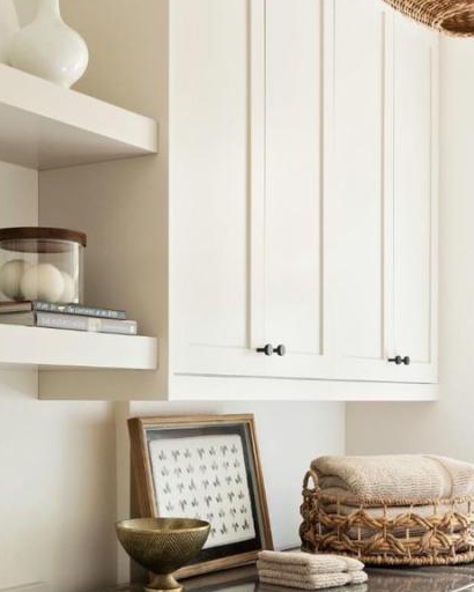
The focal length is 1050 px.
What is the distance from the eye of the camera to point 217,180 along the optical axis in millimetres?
2171

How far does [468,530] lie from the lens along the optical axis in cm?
249

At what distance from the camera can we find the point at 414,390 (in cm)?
304

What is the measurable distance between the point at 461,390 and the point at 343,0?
119cm

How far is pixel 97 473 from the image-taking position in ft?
7.53

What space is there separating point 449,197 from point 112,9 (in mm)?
1462

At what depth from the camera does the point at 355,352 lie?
270 cm

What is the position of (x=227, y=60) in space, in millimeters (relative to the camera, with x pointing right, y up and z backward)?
(-21, 475, -2222)

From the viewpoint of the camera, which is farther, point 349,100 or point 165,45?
point 349,100

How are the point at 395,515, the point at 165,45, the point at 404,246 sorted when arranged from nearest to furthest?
the point at 165,45 < the point at 395,515 < the point at 404,246

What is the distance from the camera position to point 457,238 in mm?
3230

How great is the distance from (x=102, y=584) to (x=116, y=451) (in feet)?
0.98

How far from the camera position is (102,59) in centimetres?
211

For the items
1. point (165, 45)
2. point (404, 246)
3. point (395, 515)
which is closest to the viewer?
point (165, 45)

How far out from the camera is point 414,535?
240 centimetres

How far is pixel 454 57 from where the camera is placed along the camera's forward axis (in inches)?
129

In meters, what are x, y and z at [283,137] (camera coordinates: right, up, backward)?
(0.10, 0.35, -2.42)

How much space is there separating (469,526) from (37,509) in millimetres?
1042

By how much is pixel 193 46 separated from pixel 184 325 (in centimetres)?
55

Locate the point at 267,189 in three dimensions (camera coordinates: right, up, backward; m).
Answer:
(0.07, 0.23, -2.34)

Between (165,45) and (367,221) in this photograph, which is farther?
(367,221)

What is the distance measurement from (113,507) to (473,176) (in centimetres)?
156

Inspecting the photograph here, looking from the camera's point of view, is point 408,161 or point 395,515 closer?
point 395,515
